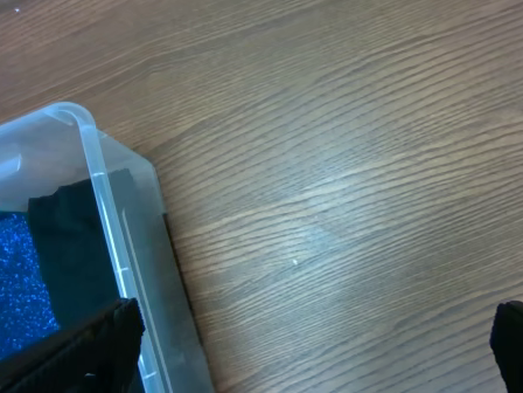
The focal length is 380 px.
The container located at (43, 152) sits 38.5 cm from the gripper's fingertips.
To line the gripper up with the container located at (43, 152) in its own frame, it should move 26.8 cm to the left and 5.6 cm down.
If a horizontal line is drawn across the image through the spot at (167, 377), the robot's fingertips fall above it.
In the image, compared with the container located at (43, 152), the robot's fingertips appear lower.
